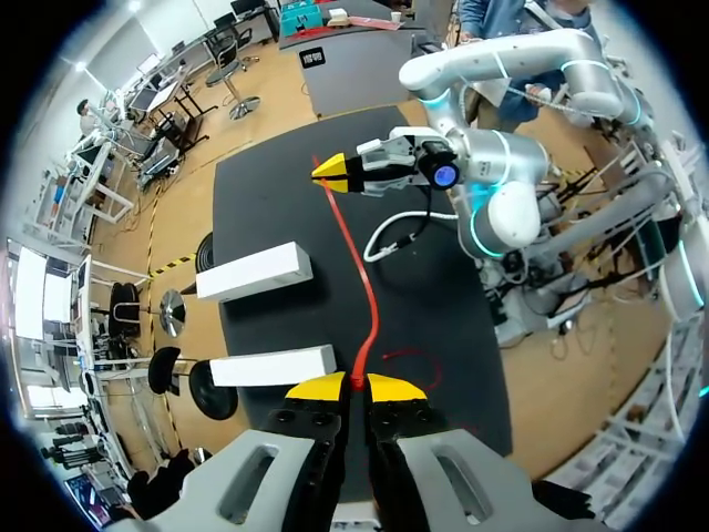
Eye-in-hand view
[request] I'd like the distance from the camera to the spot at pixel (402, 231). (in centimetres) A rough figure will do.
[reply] about 57 cm
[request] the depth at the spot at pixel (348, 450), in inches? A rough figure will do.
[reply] about 19 in
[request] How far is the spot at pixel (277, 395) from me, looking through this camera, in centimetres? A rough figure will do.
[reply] about 51 cm
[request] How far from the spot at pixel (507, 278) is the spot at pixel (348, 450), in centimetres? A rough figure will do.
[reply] about 116 cm
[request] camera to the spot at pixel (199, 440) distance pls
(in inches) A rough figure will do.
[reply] about 47 in
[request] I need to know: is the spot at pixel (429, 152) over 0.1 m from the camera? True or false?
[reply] true
